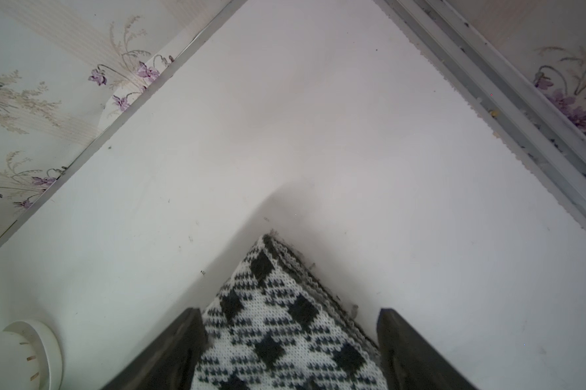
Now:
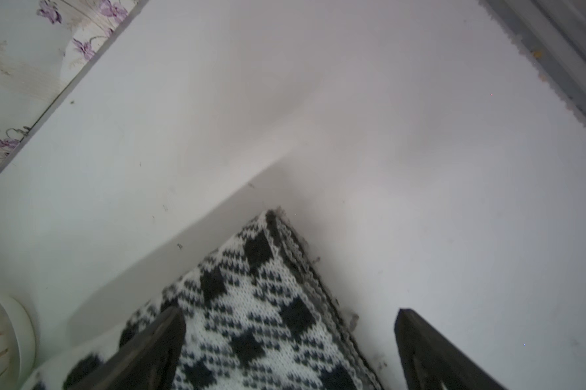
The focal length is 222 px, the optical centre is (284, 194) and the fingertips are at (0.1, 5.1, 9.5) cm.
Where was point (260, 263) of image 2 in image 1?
[264, 276]
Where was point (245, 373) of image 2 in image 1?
[272, 374]
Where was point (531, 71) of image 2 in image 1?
[486, 130]
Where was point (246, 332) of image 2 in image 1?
[265, 336]
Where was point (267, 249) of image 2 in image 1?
[268, 263]
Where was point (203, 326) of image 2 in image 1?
[230, 342]
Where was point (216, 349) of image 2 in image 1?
[244, 359]
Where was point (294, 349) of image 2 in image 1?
[307, 340]
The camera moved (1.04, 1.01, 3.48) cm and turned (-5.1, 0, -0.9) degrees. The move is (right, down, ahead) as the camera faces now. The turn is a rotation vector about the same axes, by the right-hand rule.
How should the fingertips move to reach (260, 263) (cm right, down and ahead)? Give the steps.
Match in image 1: (264, 276)
Lens distortion: small
Corrected for the turn = (264, 276) rotated by (5.1, 0, 0.9) degrees = (263, 254)
Disparity in y = 254 − 263 = -9 px, too small to triangulate
Depth ≈ 14.0 cm
Right of the camera ≈ -1.5 cm
Down from the camera ≈ 4.1 cm
From the fingertips = (right, down, depth) − fingertips = (-1.5, 4.1, 14.0) − (0.1, 5.1, 9.5) = (-1.6, -1.0, 4.5) cm
Between the fingers? no
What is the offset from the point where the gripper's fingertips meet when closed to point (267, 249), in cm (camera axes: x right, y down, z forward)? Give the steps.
Match in image 1: (268, 263)
Lens distortion: small
Corrected for the turn = (268, 263) rotated by (5.1, 0, 0.9) degrees = (267, 242)
Disparity in y = 242 − 249 = -7 px, too small to triangulate
Depth ≈ 13.9 cm
Right of the camera ≈ -1.1 cm
Down from the camera ≈ 3.2 cm
From the fingertips = (right, down, depth) − fingertips = (-1.1, 3.2, 13.9) − (0.1, 5.1, 9.5) = (-1.2, -1.9, 4.4) cm
Between the fingers? no
